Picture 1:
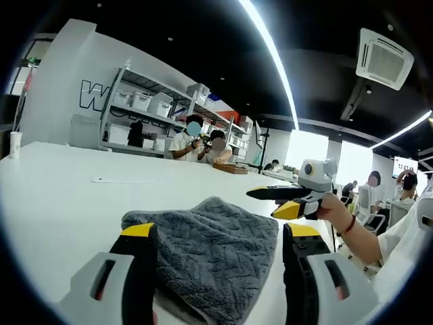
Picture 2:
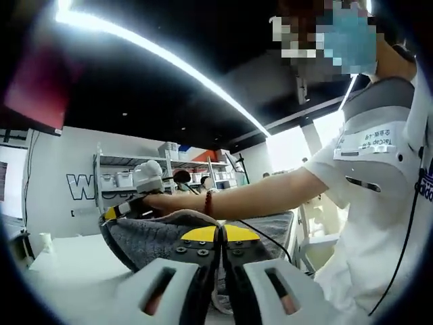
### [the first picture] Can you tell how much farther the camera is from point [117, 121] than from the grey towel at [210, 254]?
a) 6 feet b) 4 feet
a

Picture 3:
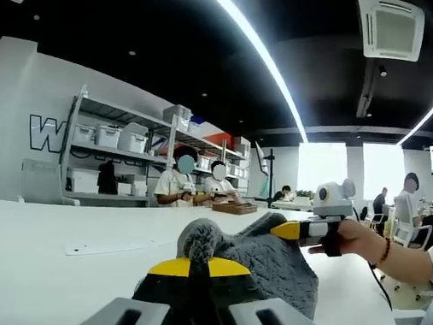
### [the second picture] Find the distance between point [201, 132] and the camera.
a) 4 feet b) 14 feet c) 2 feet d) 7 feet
b

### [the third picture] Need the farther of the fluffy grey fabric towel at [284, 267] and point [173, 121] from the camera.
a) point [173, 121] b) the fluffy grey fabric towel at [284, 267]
a

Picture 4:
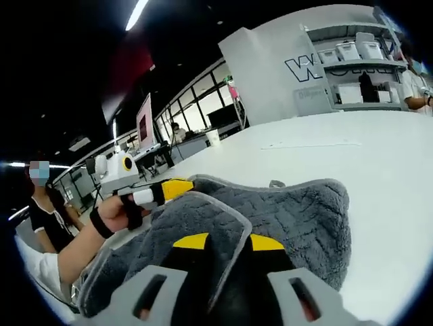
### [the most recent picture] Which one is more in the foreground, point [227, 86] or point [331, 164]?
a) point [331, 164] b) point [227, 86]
a

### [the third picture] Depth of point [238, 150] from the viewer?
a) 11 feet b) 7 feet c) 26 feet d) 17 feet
d

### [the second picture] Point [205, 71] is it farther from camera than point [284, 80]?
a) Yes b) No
b

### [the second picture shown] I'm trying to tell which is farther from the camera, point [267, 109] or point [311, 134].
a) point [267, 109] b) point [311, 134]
b

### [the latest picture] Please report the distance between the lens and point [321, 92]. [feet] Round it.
4 feet

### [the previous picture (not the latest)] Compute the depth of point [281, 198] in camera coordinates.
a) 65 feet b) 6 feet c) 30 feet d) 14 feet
d

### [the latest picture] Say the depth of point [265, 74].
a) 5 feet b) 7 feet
b

